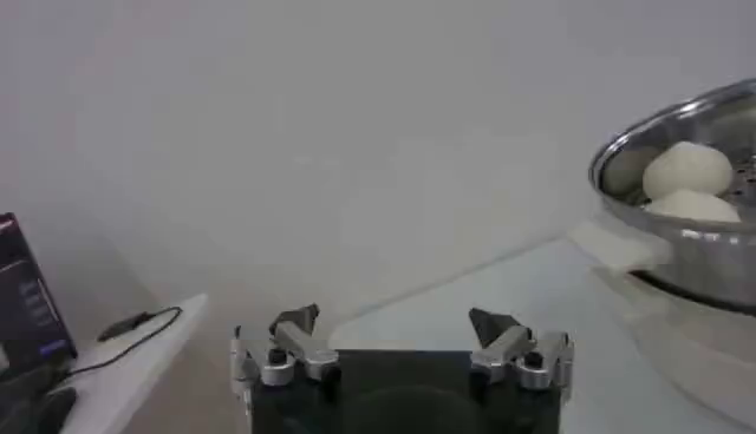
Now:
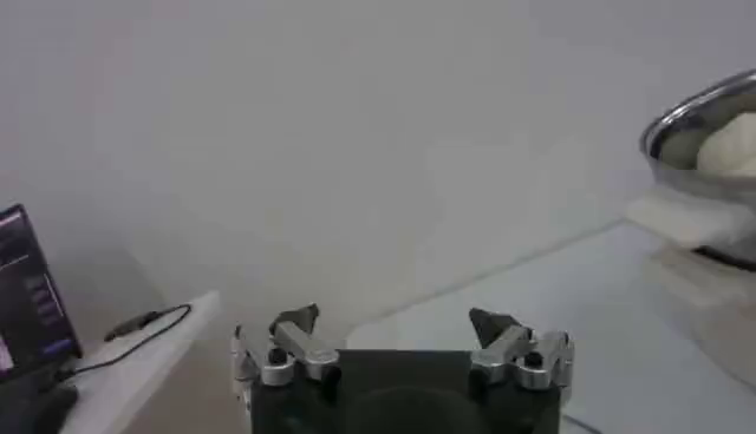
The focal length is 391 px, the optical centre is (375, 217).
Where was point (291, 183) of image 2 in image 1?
[276, 189]
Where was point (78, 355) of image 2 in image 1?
[73, 355]
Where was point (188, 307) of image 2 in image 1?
[178, 309]
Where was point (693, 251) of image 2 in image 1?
[628, 273]
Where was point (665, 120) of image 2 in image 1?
[611, 148]
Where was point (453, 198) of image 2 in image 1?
[430, 204]
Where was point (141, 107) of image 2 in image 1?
[128, 116]
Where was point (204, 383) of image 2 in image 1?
[195, 377]
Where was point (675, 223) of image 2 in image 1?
[609, 250]
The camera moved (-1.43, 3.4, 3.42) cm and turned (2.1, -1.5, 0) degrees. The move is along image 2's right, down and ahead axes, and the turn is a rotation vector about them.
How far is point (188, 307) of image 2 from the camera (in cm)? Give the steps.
Match in image 1: (178, 309)
Lens distortion: small
With the camera's turn undone = (178, 309) rotated by (-2.1, 1.5, 0) degrees = (189, 323)
Parallax in y = 323 - 307 = 16 px
Pixels from centre = 323 - 217 = 106 px
Depth = (focal length * move down - pixels from centre * move ahead) / parallax = (391 * 3.4 - 106 * 3.42) / 16 = (1329.4 - 362.52) / 16 = 966.88 / 16 = 60.4 cm
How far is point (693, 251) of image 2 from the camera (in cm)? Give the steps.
Match in image 1: (628, 273)
Lens distortion: small
With the camera's turn undone = (628, 273) rotated by (-2.1, 1.5, 0) degrees = (644, 289)
Parallax in x = 644 - 693 = -49 px
Pixels from centre = 644 - 375 = 269 px
Depth = (focal length * move right - pixels from centre * move ahead) / parallax = (391 * (-1.43) - 269 * 3.42) / (-49) = (-559.13 - 919.98) / (-49) = -1479.11 / (-49) = 30.2 cm
